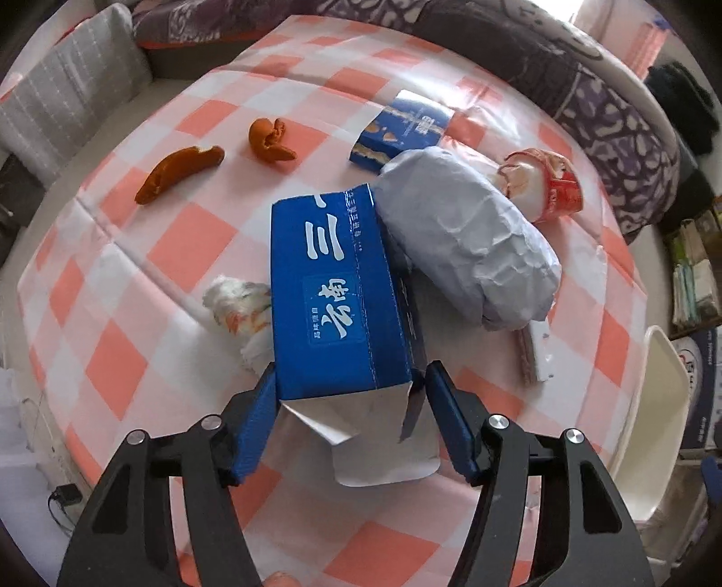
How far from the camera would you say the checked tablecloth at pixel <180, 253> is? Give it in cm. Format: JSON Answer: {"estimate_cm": 17.2}
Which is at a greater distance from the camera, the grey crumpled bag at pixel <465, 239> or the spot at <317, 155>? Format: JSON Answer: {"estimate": "spot at <317, 155>"}
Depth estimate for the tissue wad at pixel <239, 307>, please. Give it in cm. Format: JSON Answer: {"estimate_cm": 13.6}
